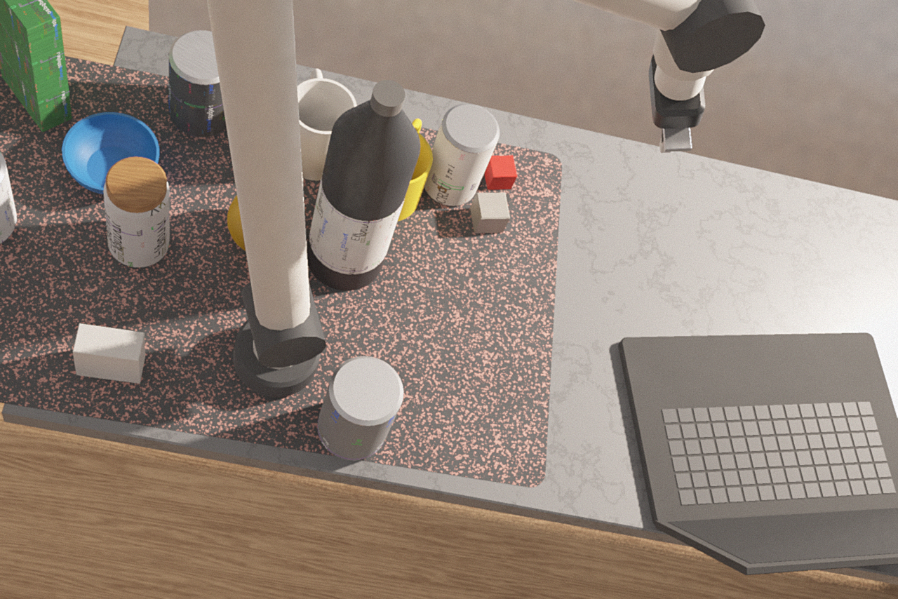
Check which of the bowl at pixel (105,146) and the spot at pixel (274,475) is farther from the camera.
spot at pixel (274,475)

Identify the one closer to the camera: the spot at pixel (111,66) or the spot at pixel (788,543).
spot at pixel (788,543)

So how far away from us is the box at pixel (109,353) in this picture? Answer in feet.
3.9

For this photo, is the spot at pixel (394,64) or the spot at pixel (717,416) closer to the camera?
spot at pixel (717,416)

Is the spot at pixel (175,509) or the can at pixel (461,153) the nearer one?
can at pixel (461,153)

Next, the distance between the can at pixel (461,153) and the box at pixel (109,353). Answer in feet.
1.4

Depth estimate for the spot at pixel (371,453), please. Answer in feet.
4.1

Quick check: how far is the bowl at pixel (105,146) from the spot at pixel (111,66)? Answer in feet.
0.4

